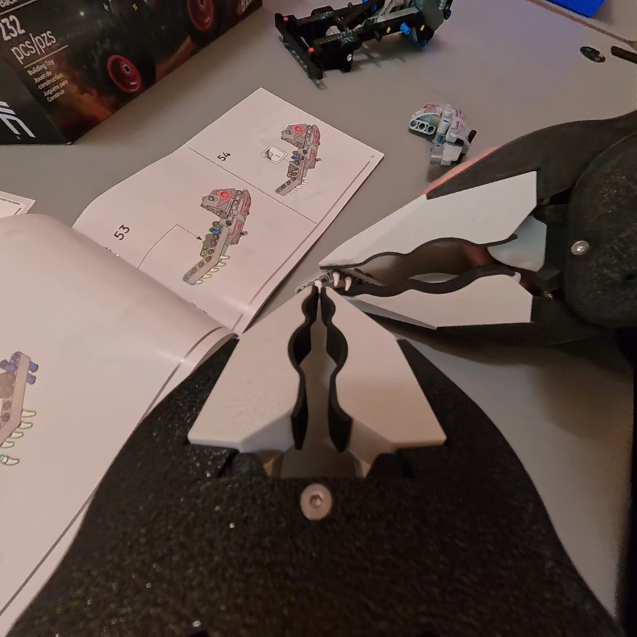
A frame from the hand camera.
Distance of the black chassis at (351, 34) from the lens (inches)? 9.6
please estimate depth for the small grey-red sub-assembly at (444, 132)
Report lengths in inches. 8.8
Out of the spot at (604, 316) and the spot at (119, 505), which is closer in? spot at (119, 505)
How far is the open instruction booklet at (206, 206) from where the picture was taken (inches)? 7.2
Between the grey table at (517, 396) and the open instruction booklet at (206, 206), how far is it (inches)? 9.3
